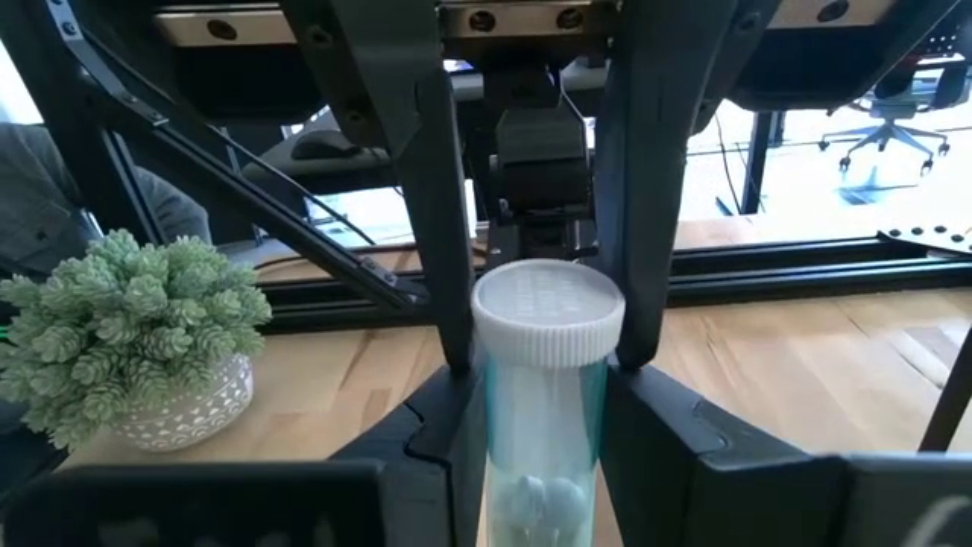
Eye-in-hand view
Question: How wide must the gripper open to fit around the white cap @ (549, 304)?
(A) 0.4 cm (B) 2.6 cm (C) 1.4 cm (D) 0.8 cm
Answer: (B) 2.6 cm

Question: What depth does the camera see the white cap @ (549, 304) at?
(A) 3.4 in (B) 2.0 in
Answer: (A) 3.4 in

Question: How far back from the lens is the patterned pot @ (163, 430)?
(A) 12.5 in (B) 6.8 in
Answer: (A) 12.5 in

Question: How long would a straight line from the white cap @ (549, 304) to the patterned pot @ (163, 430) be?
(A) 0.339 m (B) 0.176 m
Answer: (A) 0.339 m

